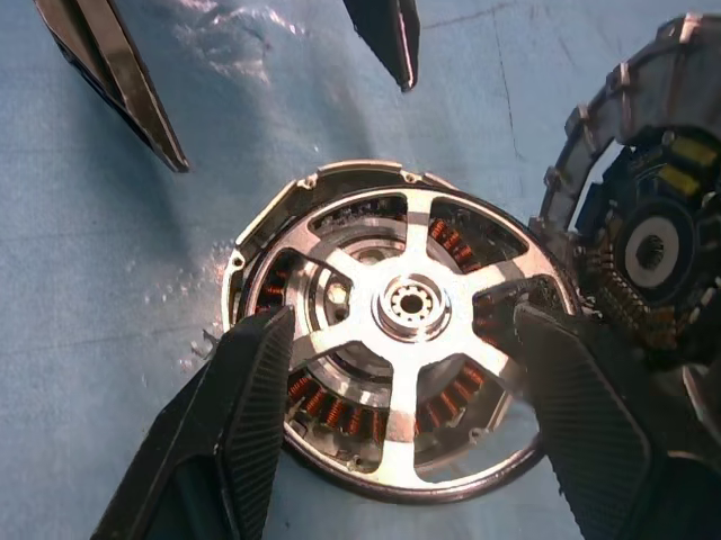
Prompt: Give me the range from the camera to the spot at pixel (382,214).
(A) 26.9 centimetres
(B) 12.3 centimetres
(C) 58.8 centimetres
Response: (B) 12.3 centimetres

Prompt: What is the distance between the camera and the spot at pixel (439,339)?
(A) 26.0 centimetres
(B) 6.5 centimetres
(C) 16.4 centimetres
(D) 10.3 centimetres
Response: (D) 10.3 centimetres

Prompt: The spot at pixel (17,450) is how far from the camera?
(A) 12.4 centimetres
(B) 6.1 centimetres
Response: (A) 12.4 centimetres

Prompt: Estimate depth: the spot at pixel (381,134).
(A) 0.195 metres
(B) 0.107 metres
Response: (A) 0.195 metres

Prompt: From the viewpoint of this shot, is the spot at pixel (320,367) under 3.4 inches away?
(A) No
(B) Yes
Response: (A) No

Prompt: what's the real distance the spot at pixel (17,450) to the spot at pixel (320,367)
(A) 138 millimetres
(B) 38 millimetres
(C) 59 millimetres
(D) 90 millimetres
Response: (D) 90 millimetres

